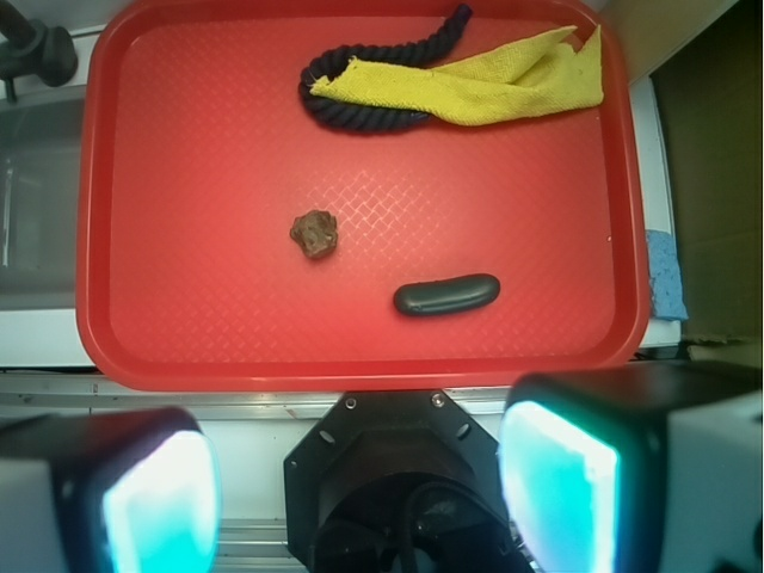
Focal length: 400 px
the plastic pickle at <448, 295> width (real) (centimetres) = 2.4
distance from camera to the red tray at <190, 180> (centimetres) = 29.0
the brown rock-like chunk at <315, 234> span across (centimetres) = 3.1
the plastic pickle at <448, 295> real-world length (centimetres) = 7.4
